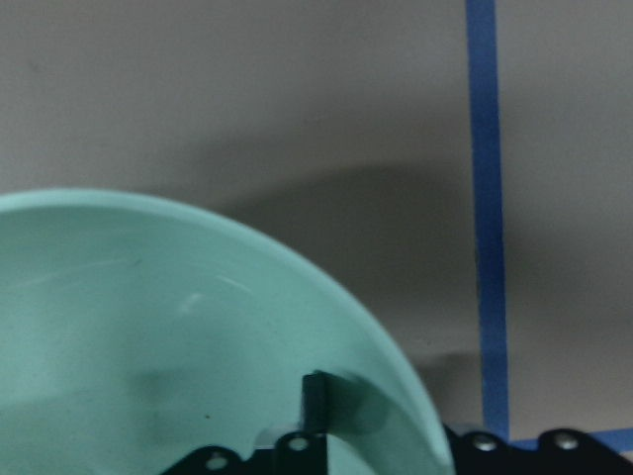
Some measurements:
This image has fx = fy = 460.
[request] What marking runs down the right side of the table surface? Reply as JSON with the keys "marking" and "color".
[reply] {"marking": "straight stripe", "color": "blue"}
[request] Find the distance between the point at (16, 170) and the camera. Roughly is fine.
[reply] 156 mm
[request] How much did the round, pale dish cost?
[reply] Can't tell from the photo.
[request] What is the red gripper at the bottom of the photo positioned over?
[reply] The gripper is black, not red; it's over the round, pale green dish.
